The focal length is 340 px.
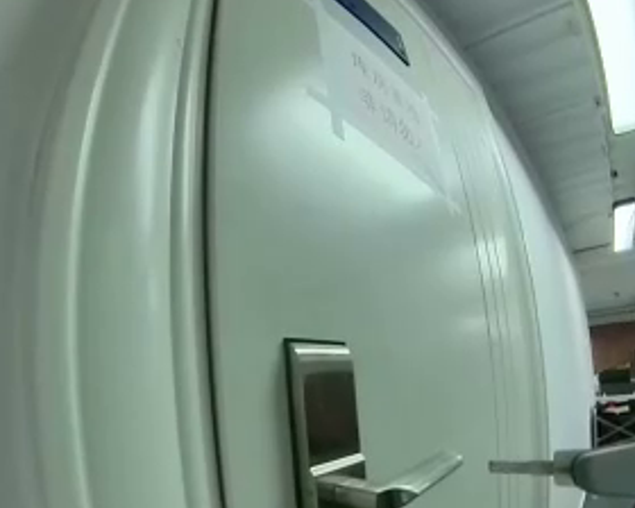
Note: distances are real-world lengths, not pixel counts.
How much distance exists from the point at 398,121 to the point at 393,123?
0.021 meters

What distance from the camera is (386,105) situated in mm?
523

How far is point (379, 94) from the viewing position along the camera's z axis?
0.519 meters

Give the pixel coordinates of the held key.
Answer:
[527,468]

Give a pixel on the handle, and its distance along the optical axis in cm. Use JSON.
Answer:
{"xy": [409, 481], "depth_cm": 21.0}

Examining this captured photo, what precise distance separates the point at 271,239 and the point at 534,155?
2.291 m

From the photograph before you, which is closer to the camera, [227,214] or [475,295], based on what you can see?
[227,214]

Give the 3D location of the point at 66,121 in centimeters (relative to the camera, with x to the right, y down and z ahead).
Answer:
(-13.1, -8.1, 17.0)

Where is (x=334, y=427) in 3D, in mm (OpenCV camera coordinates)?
(14, 131, 238)

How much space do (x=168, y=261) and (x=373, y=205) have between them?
25.4cm

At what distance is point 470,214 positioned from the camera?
66.0 cm

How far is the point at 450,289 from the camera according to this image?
49.3cm

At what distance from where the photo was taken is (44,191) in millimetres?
150

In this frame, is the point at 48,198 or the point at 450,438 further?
the point at 450,438

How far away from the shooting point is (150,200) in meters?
0.207

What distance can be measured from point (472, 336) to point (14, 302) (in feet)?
1.825

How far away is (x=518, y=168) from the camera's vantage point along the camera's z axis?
1.403 m

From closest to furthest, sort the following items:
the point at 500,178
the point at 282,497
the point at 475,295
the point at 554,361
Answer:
the point at 282,497 → the point at 475,295 → the point at 500,178 → the point at 554,361

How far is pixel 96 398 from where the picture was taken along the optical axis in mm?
138
